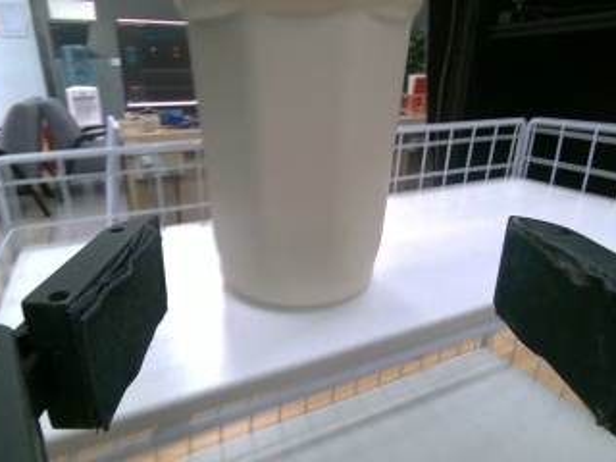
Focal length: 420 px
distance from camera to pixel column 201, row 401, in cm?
Estimated at 13.2 centimeters.
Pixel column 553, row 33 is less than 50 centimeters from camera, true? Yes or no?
No
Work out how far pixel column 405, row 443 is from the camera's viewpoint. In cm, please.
Roughly 33.7 centimeters from the viewpoint.
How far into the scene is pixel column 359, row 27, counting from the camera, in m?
Somewhere near 0.134 meters.
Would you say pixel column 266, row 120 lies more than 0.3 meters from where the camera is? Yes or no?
No
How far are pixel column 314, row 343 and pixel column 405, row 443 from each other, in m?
Just about 0.234 meters.
